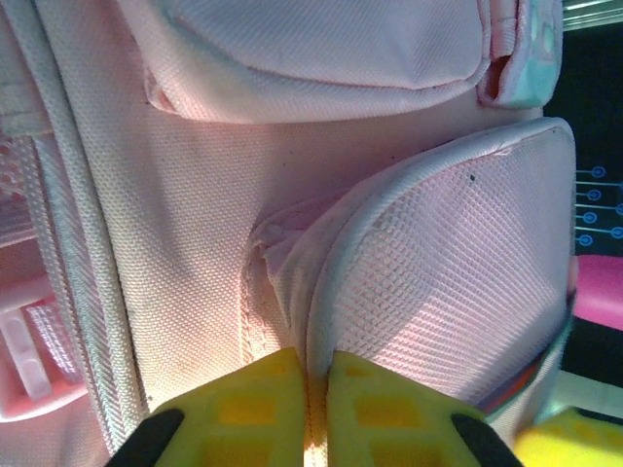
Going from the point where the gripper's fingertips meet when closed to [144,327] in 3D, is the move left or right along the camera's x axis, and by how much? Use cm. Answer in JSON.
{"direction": "left", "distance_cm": 4.7}

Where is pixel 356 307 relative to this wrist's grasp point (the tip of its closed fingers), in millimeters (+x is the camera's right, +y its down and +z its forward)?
(11, -14, 10)

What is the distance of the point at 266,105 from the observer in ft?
0.333

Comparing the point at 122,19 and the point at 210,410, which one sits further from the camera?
the point at 122,19

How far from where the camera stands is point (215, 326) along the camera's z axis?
114 millimetres

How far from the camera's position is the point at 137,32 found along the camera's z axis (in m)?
0.083

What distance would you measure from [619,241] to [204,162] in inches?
27.60

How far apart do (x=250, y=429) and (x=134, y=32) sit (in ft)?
0.277

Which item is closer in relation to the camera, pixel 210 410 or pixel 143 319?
pixel 210 410

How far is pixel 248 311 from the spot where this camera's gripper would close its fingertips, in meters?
0.031

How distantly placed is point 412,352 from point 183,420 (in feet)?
0.267

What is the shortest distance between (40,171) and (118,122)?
0.80 inches

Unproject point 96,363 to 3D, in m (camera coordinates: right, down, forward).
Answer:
(-0.057, 0.035, 0.099)

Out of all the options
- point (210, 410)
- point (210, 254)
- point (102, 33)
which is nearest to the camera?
point (210, 410)

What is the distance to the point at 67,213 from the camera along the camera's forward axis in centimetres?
8.9

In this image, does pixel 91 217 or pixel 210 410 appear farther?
pixel 91 217

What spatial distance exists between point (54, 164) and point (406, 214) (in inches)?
3.56

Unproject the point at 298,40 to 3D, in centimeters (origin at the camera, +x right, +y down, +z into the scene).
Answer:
(-0.4, -5.1, 10.1)

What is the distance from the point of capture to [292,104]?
4.17 inches

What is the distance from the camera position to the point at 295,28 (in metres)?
0.100

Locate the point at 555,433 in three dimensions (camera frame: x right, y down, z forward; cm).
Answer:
(11.2, 9.2, 17.2)

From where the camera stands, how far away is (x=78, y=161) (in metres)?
0.086

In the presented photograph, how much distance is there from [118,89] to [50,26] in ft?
0.054

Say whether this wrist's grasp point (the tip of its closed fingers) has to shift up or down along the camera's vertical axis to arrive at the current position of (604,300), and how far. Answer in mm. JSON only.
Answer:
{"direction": "down", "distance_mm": 41}

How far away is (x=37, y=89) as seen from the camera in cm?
8.0

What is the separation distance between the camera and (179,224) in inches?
4.13

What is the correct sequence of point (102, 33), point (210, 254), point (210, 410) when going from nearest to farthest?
point (210, 410)
point (102, 33)
point (210, 254)
